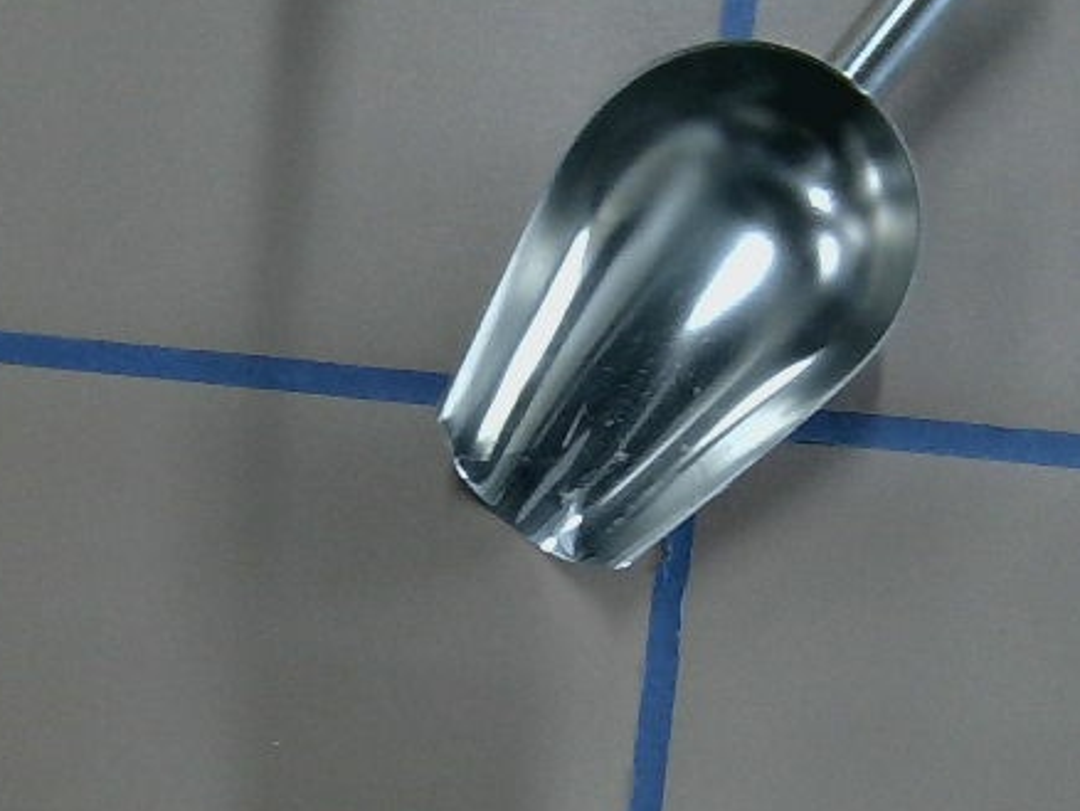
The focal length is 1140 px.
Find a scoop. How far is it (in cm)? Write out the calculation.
Location: (711, 264)
Endpoints: (581, 133), (897, 310)
Size in pixels = √((897 - 581)² + (310 - 133)²) = 362 px
Actual size ≈ 9.5 cm
Depth = focal length × actual size / size in pixels = 1140 × 9.5 / 362 = 29.9 cm
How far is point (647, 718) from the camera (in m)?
0.337
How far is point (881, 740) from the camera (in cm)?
33.1
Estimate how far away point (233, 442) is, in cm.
34.7
